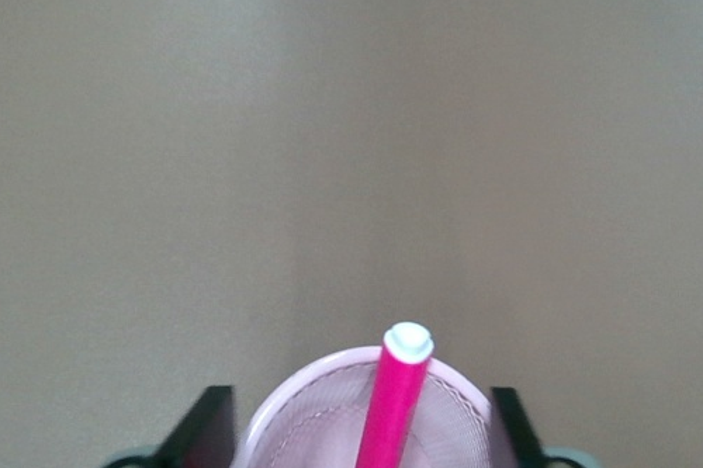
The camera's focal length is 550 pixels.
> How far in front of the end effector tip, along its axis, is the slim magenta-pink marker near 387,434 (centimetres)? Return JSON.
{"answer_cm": 1.4}
